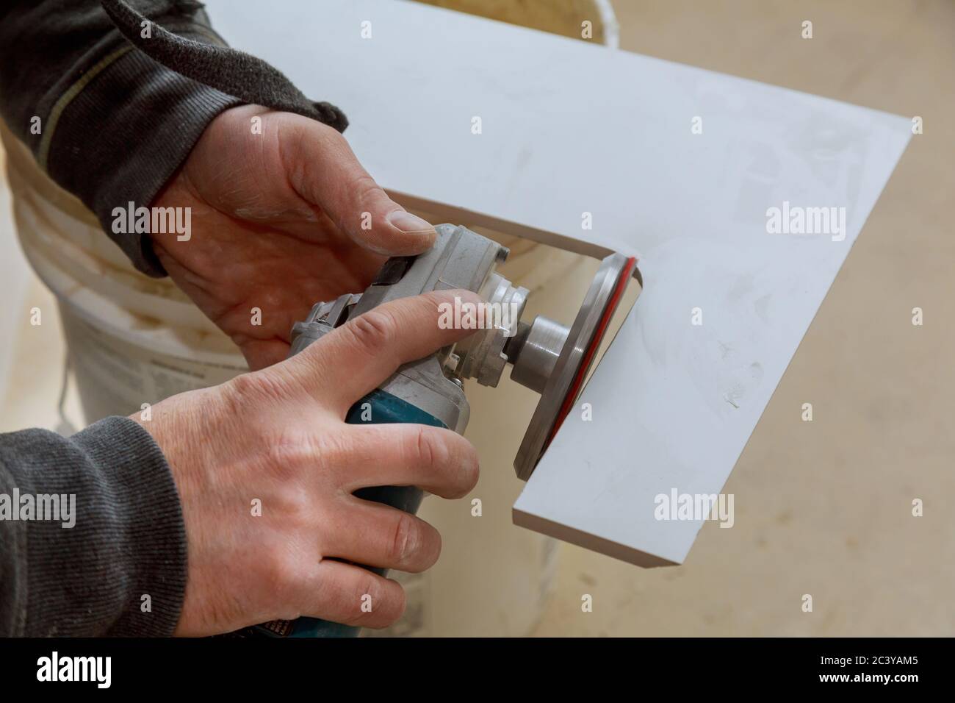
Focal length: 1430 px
straight-line distance the polishing disc @ x=575, y=361 to the grinder body @ x=413, y=380:
0.07 meters.
straight-line distance the point at x=376, y=43 to the point at x=83, y=4:
0.15 meters.
straight-line distance the point at x=336, y=261 to the point at x=585, y=220:
0.14 meters.
the polishing disc z-depth:
0.61 meters.
farther of the point at x=83, y=4 and the grinder body @ x=413, y=380:
The point at x=83, y=4.
estimated depth of the point at x=376, y=43:
0.77 meters.
the point at x=585, y=220 distance from viewpoint:
0.67 meters.
